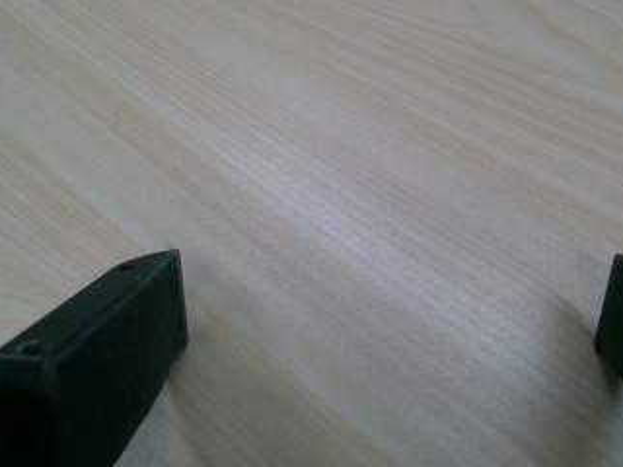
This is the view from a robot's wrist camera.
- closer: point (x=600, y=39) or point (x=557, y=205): point (x=557, y=205)
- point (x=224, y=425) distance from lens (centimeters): 9
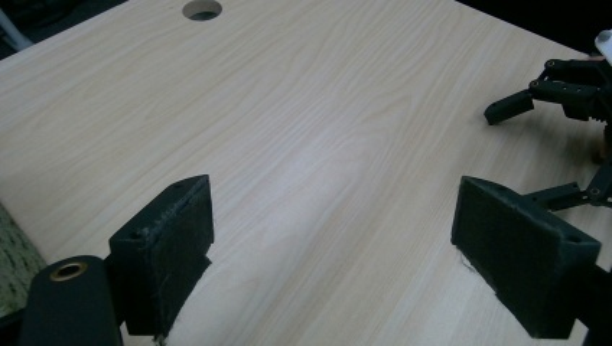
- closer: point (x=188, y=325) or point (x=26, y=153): point (x=188, y=325)
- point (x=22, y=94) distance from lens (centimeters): 31
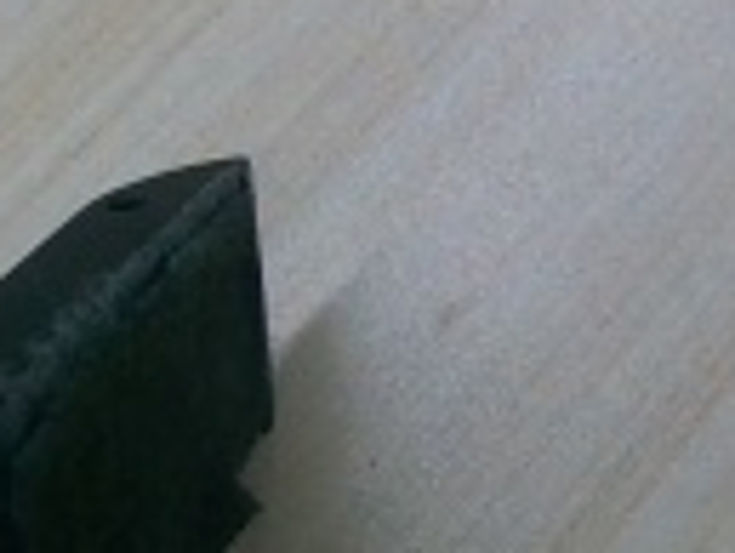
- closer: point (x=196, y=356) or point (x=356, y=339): point (x=196, y=356)
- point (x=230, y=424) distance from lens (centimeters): 9
